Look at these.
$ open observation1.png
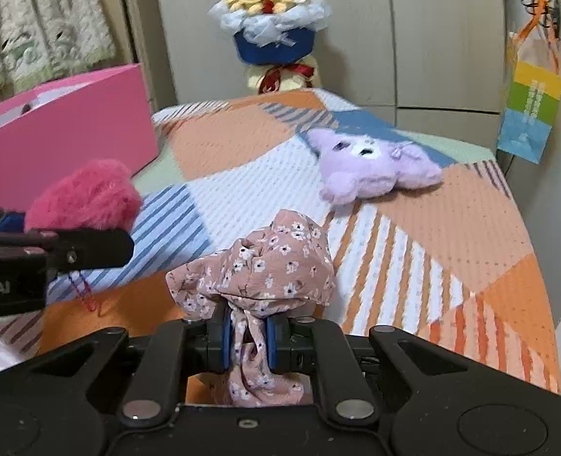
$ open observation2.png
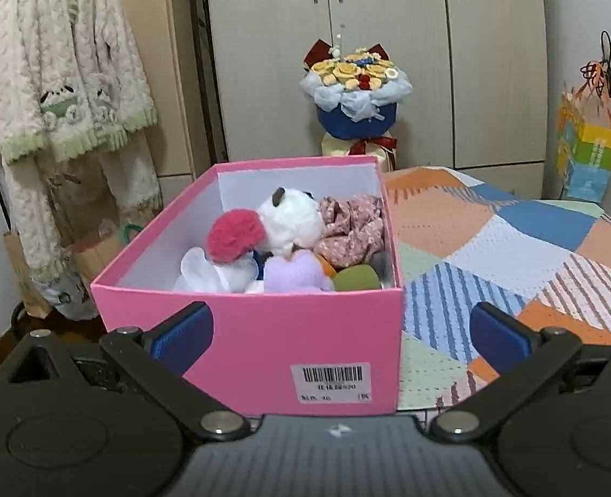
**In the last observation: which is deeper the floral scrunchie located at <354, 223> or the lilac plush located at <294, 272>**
the floral scrunchie

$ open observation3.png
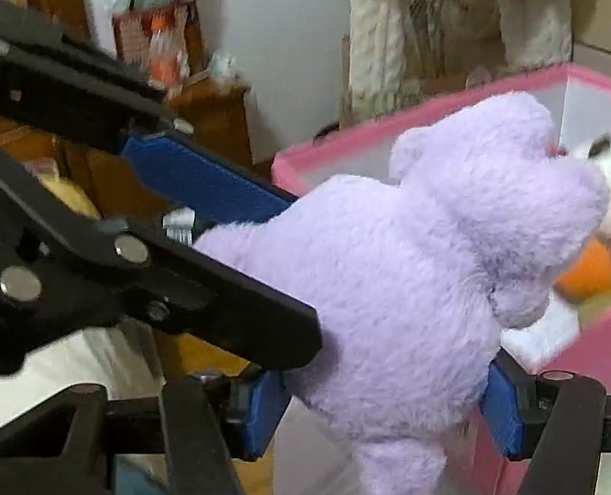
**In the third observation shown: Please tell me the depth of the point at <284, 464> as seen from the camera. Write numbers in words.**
thirty-six centimetres

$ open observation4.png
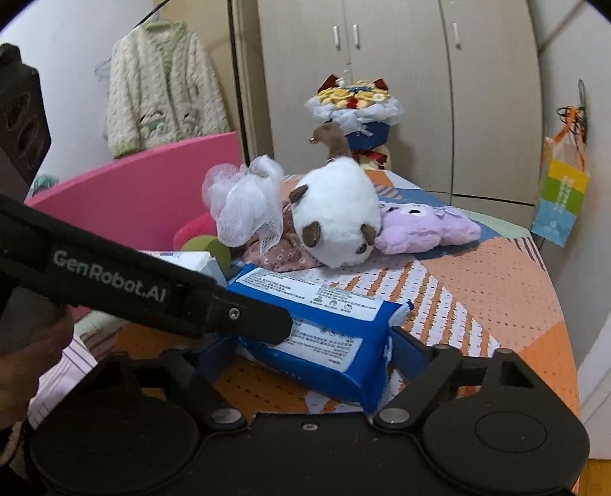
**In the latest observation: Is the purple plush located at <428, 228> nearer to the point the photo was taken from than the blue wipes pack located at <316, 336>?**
no

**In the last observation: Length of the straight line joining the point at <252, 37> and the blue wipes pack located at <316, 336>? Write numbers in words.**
one hundred forty-five centimetres

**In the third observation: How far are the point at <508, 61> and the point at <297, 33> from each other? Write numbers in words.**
sixty-five centimetres

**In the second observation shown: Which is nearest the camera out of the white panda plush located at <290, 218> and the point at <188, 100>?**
the white panda plush located at <290, 218>

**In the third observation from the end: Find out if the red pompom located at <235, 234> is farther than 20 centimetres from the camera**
yes

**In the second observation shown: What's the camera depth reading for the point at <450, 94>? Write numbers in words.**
one hundred nine centimetres

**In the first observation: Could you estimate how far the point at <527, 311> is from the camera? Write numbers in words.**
seventeen centimetres

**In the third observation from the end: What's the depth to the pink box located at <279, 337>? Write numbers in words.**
twenty-three centimetres

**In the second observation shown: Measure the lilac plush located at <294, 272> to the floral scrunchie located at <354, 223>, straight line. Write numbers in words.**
nine centimetres

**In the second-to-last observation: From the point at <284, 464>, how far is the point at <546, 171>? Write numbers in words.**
thirty centimetres

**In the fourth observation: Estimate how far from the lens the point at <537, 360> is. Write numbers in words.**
twelve centimetres

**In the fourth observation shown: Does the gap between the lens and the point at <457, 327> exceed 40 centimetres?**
no

